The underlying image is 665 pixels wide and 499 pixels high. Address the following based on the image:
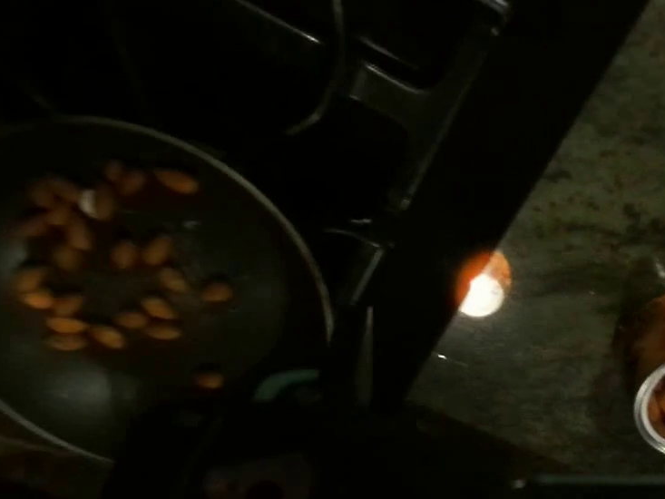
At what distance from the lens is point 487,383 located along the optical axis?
0.452m

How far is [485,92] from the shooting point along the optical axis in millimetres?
354

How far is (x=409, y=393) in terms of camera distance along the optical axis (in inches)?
18.28

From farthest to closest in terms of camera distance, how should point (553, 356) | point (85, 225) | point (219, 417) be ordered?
point (553, 356) > point (85, 225) > point (219, 417)

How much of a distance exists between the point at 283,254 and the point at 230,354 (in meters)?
0.079

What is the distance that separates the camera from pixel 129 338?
0.395 meters

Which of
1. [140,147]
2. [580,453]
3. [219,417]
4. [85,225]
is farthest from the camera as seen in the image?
[580,453]

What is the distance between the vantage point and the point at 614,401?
446mm

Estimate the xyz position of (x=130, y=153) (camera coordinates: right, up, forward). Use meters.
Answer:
(-0.096, 0.046, 0.337)

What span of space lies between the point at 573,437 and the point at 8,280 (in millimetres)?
375

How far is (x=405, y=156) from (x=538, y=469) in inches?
10.88

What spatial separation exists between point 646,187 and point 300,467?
1.073 feet

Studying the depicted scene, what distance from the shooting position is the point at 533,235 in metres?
0.396

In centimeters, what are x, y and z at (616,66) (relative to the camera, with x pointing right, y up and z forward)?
(15.3, 9.9, 34.5)

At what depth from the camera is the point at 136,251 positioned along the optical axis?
0.367m

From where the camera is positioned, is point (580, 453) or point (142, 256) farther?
point (580, 453)

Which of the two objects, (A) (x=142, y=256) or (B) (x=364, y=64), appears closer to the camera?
(B) (x=364, y=64)

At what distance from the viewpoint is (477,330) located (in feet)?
1.421

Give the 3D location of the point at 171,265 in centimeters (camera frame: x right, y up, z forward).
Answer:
(-8.4, -0.9, 36.8)

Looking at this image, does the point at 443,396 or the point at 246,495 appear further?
the point at 443,396

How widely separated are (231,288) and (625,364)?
250 mm

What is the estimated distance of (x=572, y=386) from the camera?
0.444m

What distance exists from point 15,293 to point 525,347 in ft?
0.998
